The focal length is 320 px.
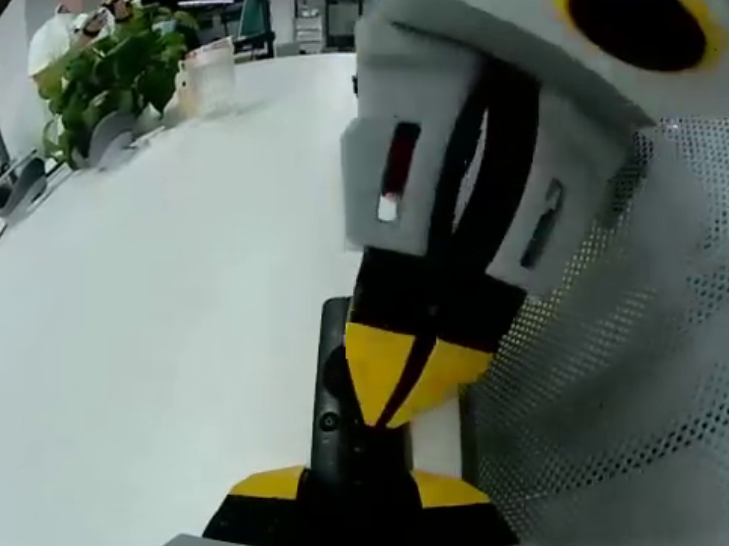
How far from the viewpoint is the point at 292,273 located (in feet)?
0.659

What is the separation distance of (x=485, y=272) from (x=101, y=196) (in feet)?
1.498

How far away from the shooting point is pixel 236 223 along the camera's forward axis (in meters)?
0.241

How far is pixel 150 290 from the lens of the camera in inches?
7.56

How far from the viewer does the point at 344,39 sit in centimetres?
462.1

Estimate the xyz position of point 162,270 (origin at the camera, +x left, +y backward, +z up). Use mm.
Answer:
(151, -205, 6)

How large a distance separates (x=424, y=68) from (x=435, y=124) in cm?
1.6

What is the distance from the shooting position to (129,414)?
12.8 cm

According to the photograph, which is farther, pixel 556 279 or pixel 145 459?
pixel 145 459

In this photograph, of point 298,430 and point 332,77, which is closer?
point 298,430

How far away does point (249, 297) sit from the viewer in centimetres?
18.7

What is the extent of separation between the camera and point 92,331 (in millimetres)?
165

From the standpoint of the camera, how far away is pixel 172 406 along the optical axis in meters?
0.135

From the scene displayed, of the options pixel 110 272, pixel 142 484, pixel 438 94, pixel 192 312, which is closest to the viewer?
pixel 438 94

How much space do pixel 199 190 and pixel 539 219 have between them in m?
0.302

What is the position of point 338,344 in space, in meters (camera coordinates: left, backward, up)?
(0.012, -0.150, -0.034)

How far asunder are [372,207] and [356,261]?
0.407 ft

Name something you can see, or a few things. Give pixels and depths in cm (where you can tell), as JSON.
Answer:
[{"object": "person", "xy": [67, 27]}, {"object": "white tabletop", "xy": [135, 377], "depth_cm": 14.4}]
